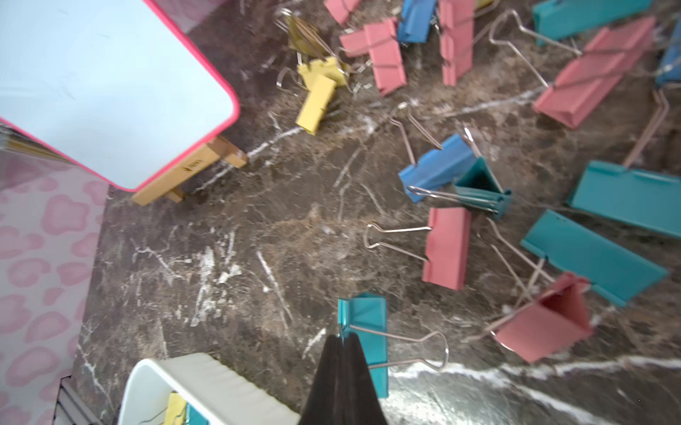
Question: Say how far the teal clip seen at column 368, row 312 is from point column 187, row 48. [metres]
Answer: About 0.253 metres.

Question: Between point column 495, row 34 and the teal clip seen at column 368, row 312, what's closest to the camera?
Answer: The teal clip seen at column 368, row 312.

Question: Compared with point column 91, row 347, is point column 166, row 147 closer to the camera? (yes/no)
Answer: Yes.

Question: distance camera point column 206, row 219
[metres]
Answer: About 0.349 metres.

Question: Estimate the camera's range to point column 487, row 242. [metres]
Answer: About 0.165 metres.

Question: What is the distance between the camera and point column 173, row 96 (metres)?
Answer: About 0.246 metres.

